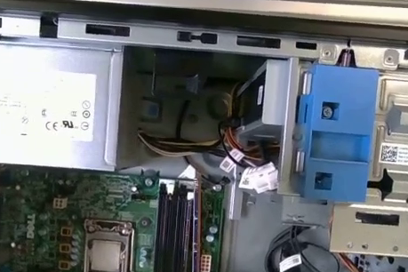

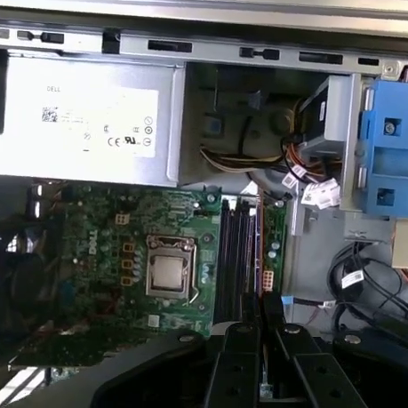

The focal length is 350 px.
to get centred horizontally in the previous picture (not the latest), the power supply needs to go right.
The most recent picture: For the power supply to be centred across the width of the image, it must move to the right.
